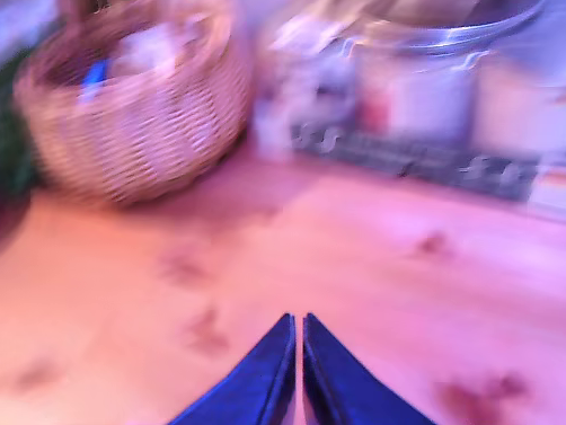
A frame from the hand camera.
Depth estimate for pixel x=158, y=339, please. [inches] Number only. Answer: 15.5
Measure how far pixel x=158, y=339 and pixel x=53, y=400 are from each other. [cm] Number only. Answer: 8.2
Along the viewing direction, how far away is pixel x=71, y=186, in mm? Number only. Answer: 516
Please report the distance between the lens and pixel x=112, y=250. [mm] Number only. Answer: 478
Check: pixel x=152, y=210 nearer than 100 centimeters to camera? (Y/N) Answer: Y
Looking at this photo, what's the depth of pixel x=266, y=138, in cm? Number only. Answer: 54.4
